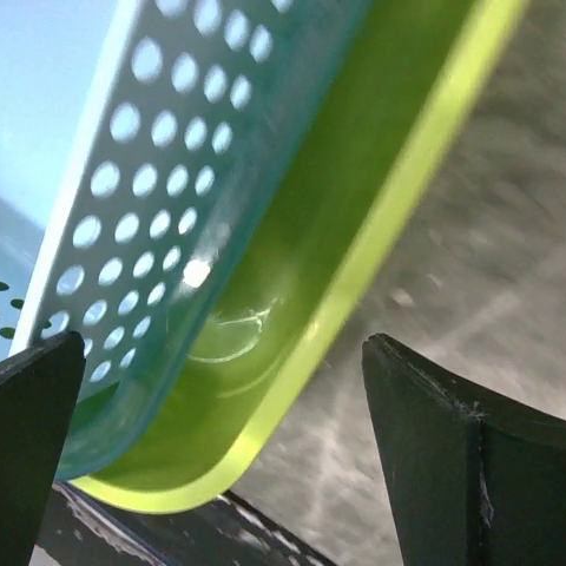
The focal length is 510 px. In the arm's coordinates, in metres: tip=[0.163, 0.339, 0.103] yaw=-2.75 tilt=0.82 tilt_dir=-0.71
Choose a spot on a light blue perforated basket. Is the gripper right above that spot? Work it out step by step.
Light blue perforated basket: pixel (46, 142)
Going straight down, the gripper lands at: (317, 293)
Gap right in the image ≈ -0.116 m
Gap up in the image ≈ 0.067 m
Image right, in the arm's axes = (cos(yaw), sin(yaw)) = (cos(-2.75), sin(-2.75)) = (-0.924, -0.382)
Image up, in the arm's axes = (-sin(yaw), cos(yaw)) = (0.382, -0.924)
Move = gap right * image right + gap up * image up = -0.116 * (-0.924, -0.382) + 0.067 * (0.382, -0.924) = (0.133, -0.018) m
Goal = tip + move = (0.163, 0.339) + (0.133, -0.018) = (0.296, 0.321) m
Length of the move = sqrt(0.133^2 + (-0.018)^2) = 0.134 m
Lined up (within 0.02 m)? 0.134 >= 0.02, so no
